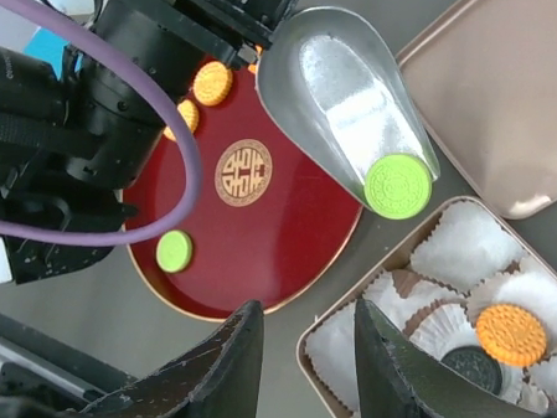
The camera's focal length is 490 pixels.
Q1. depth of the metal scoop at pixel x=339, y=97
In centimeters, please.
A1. 30.8 cm.

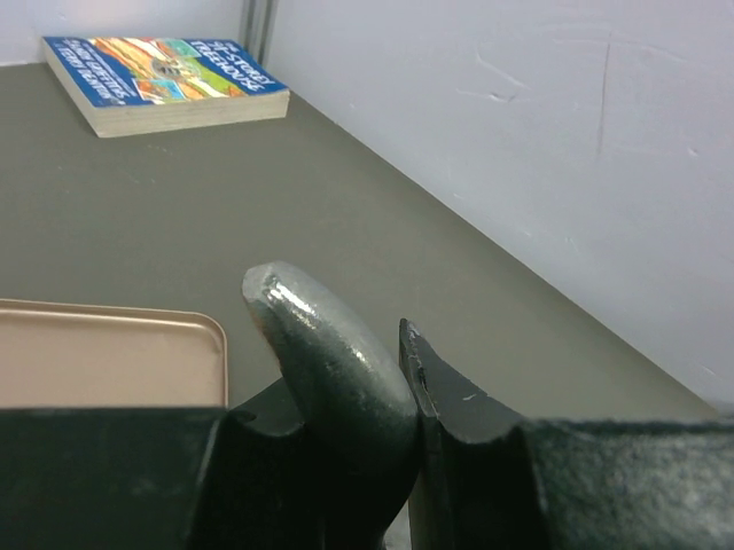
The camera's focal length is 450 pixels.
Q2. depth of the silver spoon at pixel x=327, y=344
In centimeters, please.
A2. 6.2 cm.

